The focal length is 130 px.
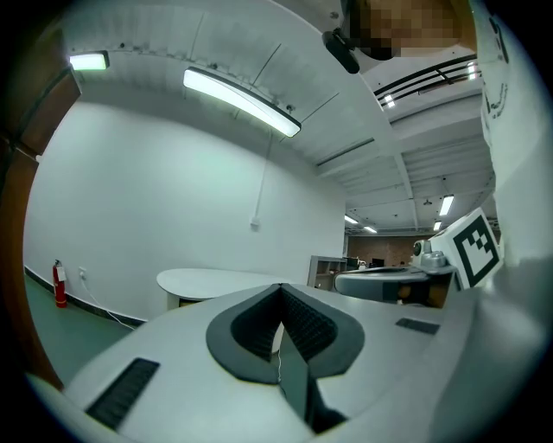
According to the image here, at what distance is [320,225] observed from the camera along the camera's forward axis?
208.4cm

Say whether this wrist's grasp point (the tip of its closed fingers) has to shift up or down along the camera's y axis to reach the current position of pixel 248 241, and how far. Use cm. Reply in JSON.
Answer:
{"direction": "down", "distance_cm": 17.8}

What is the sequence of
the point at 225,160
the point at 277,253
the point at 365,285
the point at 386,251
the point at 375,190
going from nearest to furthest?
the point at 365,285, the point at 225,160, the point at 277,253, the point at 375,190, the point at 386,251

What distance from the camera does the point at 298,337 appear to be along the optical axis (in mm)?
72

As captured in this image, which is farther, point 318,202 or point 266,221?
point 318,202

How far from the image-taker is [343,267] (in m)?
2.159

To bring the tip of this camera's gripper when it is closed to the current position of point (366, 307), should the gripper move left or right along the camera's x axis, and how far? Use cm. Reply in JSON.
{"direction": "right", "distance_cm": 4.1}

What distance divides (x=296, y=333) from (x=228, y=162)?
1.576 m

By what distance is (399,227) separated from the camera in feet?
14.248

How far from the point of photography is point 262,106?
918mm

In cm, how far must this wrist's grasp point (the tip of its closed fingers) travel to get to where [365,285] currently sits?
8.5

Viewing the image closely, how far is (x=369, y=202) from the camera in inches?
117.78

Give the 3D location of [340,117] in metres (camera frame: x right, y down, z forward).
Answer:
(0.709, -1.184, 1.169)

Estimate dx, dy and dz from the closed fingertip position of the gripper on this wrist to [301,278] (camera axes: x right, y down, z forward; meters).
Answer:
(0.331, 0.779, 1.678)

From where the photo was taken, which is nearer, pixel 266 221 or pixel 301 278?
pixel 266 221

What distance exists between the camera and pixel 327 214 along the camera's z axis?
2.196 meters

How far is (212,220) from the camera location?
1223 millimetres

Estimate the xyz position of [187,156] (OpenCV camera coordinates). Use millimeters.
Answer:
(-934, -668, 1101)

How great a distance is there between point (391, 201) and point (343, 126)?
96.96 inches

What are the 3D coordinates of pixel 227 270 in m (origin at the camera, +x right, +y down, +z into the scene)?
(-0.530, 0.515, 1.258)

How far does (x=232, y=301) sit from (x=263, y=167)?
66.04 inches

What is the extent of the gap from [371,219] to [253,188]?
4671mm

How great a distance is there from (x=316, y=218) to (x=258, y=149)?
4.379 ft

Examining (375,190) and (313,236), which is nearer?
(313,236)

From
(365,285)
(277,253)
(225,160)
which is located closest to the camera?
(365,285)

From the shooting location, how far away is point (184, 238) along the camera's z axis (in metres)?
1.063

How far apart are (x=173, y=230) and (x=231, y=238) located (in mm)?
571
